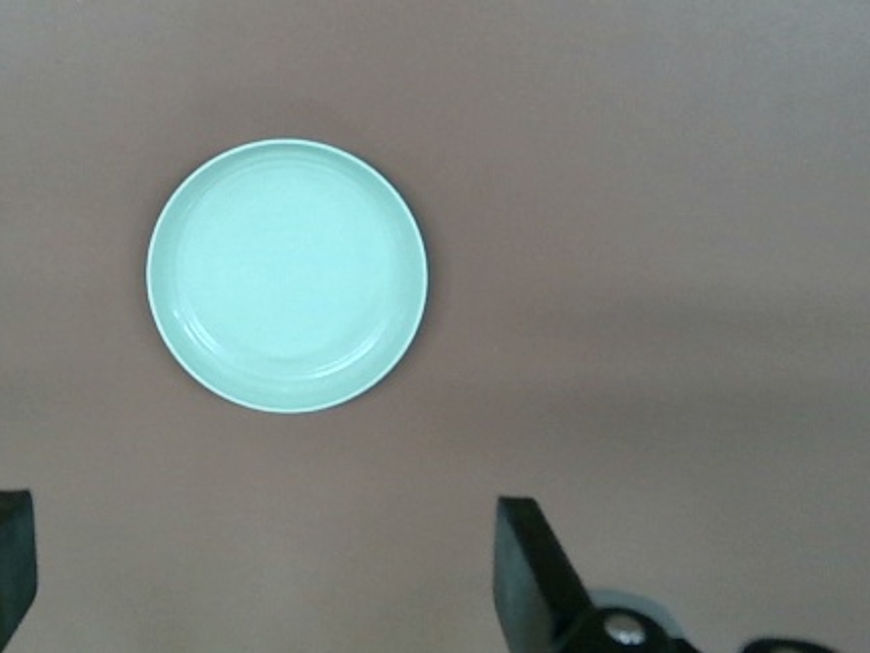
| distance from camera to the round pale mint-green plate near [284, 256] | 57.1 centimeters |
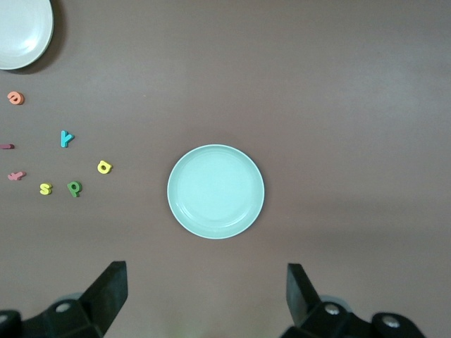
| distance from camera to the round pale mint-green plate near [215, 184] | 57.3 centimeters |
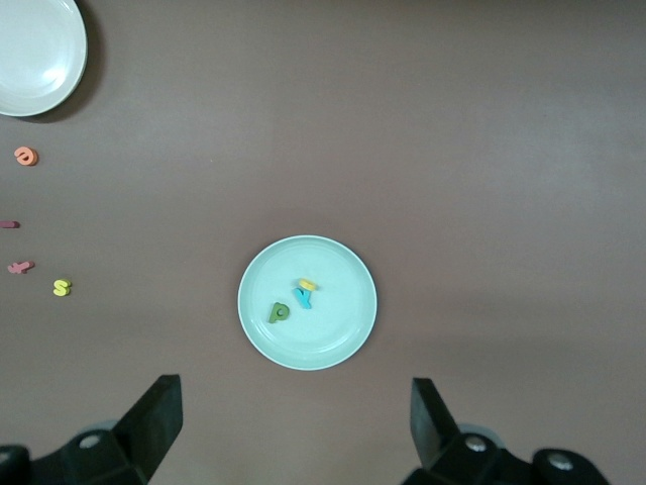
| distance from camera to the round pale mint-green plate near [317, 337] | 58.4 centimeters |
